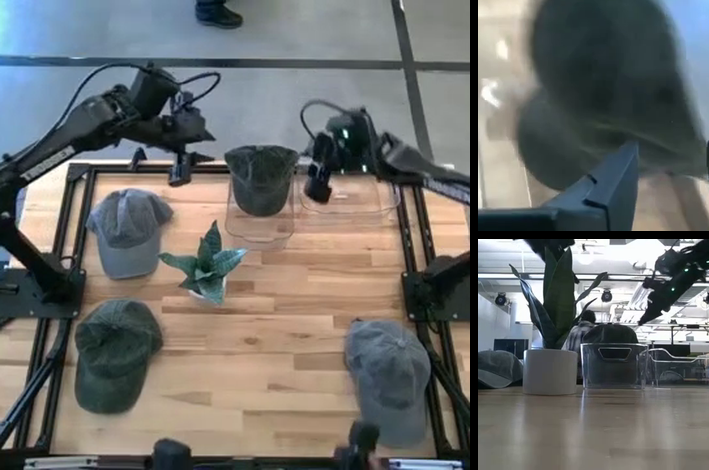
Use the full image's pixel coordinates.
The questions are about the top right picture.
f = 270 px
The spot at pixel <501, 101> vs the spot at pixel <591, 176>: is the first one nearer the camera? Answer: No
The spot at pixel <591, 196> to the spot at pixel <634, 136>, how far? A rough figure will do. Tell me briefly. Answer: Best guess: 4 in.
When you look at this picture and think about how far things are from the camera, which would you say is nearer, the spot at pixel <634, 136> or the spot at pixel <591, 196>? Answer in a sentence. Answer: The spot at pixel <591, 196> is closer.
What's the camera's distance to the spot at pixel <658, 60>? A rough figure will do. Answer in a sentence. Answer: I'd estimate 6 in.
